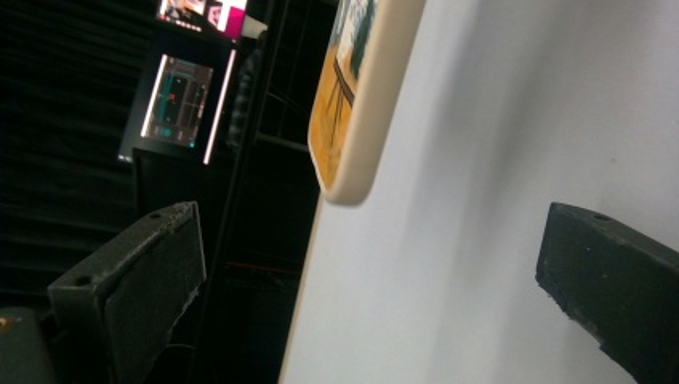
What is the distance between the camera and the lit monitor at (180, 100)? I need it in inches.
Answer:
60.6
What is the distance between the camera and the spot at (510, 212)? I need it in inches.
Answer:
6.2
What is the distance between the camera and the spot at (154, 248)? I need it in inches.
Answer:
2.8
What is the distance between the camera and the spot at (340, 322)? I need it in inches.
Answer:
12.1
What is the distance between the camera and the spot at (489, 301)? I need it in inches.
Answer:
6.3
